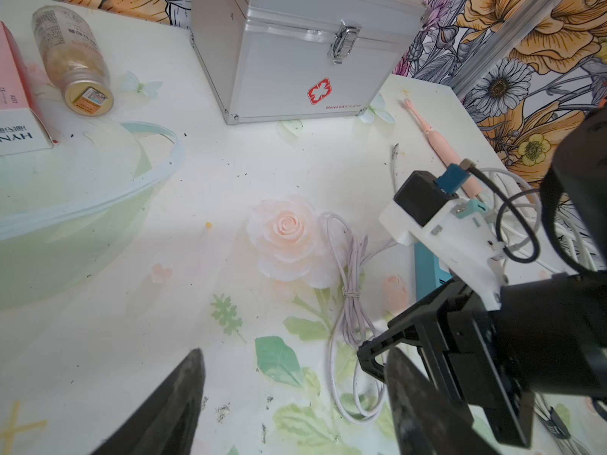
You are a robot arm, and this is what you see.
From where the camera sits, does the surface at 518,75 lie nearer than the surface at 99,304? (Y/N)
N
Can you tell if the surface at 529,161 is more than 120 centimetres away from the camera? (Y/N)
N
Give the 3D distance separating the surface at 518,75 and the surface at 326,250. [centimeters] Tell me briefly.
It's about 67.4 centimetres.
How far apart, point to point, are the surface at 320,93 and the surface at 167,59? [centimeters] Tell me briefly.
approx 21.1 centimetres
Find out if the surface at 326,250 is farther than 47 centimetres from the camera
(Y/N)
N
